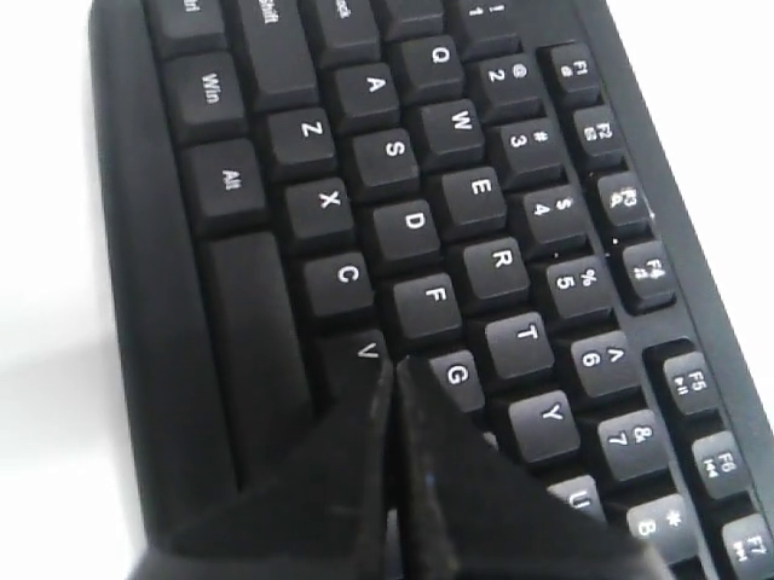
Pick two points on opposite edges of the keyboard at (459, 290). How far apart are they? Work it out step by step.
Real size ≈ 14.8 cm
Edges: (114, 290), (716, 290)
Size in pixels = 716 - 114 = 602 px
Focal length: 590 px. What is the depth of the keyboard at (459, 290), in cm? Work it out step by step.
Depth = focal length · real size / size in pixels = 590 · 14.8 / 602 = 14.5 cm
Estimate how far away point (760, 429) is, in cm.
14.6
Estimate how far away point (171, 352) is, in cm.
13.3
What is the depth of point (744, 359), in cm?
15.0
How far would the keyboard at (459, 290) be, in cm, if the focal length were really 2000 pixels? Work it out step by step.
Depth = focal length · real size / size in pixels = 2000 · 14.8 / 602 = 49.2 cm
